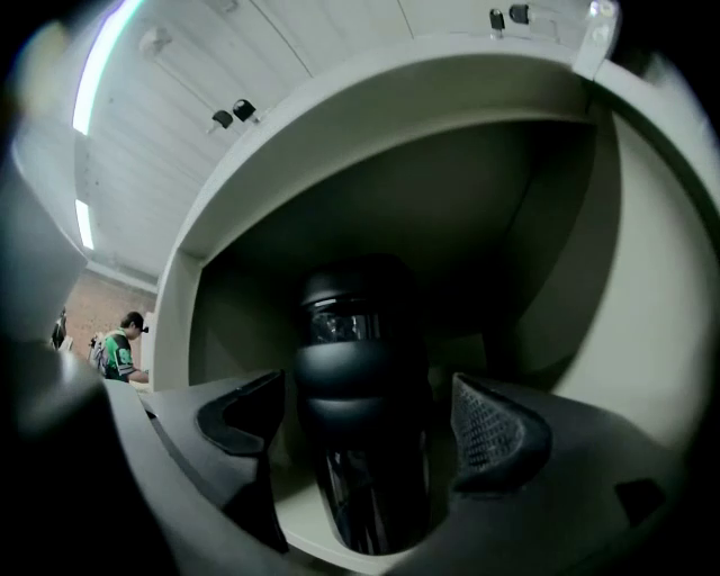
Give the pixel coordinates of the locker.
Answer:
(630,280)

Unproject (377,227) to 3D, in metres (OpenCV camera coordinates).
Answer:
(0.010, -0.041, 0.112)

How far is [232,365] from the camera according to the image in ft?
0.363

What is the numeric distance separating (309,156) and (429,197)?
0.071m

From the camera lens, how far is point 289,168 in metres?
0.069

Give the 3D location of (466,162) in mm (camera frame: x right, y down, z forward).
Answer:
(57, -69, 73)

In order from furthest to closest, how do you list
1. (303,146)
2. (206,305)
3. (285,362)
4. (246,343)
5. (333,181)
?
1. (285,362)
2. (246,343)
3. (206,305)
4. (333,181)
5. (303,146)

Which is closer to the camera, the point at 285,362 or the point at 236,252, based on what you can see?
the point at 236,252

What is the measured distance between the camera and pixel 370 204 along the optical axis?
0.096 m

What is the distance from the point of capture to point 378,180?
84 mm

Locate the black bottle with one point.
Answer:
(354,338)

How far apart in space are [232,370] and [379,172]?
0.573ft

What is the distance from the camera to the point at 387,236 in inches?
4.72

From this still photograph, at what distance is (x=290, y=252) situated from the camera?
0.405 feet

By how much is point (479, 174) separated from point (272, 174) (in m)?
0.117

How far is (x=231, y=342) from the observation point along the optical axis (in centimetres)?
11.4

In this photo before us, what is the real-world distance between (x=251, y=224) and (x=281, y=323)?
10.1cm

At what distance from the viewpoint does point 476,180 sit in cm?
8.4

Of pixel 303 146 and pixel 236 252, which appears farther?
pixel 236 252
